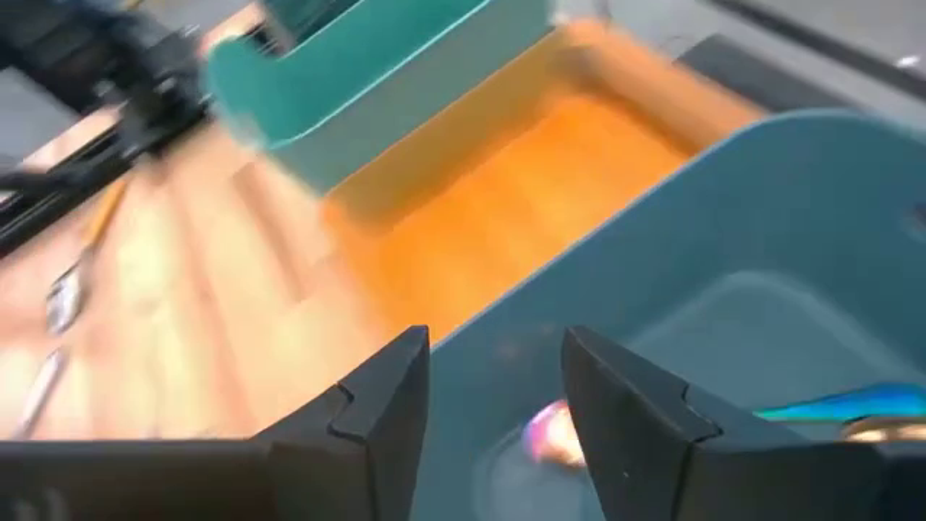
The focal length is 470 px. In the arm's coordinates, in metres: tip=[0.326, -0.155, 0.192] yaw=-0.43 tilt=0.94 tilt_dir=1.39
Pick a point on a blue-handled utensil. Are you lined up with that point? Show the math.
Blue-handled utensil: pixel (848, 408)
Spot straight below the gripper: (583, 462)
Error right in the image ≈ 0.140 m
Error up in the image ≈ 0.020 m
Image right, in the arm's axes = (cos(yaw), sin(yaw)) = (cos(-0.43), sin(-0.43)) = (0.909, -0.417)
Image up, in the arm's axes = (-sin(yaw), cos(yaw)) = (0.417, 0.909)
Move = error right × image right + error up × image up = 0.140 × (0.909, -0.417) + 0.020 × (0.417, 0.909) = (0.136, -0.040) m
New position = tip + move = (0.326, -0.155) + (0.136, -0.040) = (0.462, -0.195) m
Distance to move = √(0.136² + (-0.040)²) = 0.142 m
Lined up (within 0.02 m)? 0.142 ≥ 0.02, so no
